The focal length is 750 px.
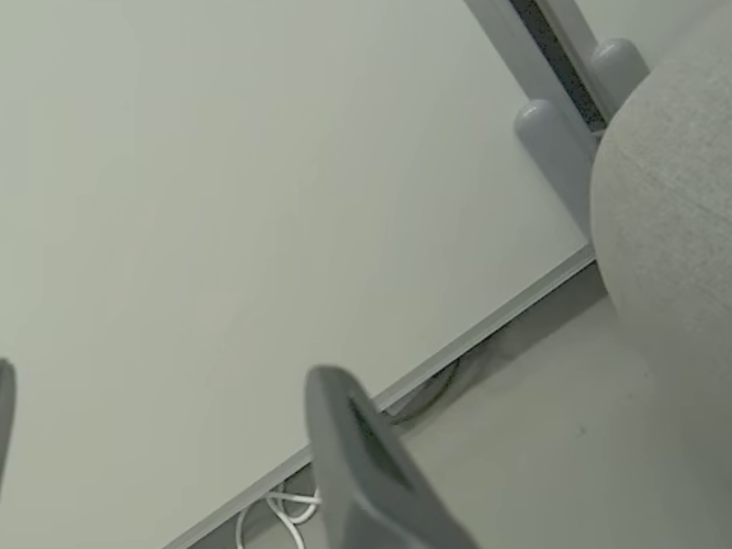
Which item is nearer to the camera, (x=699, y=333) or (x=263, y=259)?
(x=699, y=333)

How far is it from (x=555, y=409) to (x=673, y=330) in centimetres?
40.2

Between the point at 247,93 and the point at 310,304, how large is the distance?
22.1cm

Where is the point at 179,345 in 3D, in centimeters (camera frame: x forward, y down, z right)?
(74.6, 7.2, -19.1)

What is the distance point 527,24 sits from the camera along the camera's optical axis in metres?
0.73

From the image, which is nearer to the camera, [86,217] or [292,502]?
[86,217]

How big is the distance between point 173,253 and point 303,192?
13.7 cm

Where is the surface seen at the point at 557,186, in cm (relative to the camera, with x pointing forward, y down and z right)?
(78.8, -8.2, 17.5)

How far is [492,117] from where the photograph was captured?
0.75 metres

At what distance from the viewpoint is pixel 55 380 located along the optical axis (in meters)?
0.72

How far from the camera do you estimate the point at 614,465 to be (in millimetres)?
712

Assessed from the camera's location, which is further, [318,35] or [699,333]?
[318,35]

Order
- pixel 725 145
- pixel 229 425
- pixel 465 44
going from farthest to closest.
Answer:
1. pixel 229 425
2. pixel 465 44
3. pixel 725 145

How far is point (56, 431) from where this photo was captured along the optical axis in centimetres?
74.5

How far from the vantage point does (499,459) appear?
30.96 inches

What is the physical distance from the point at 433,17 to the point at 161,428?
0.48 meters

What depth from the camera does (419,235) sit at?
2.532 ft

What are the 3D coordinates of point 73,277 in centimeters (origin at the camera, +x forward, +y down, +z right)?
(68.7, 0.0, -28.3)

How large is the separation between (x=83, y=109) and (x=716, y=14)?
1.512 feet

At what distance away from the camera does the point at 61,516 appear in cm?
78.7

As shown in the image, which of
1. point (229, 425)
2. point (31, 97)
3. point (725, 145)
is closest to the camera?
point (725, 145)

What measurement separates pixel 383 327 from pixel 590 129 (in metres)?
0.27

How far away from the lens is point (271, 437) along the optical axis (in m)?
0.82
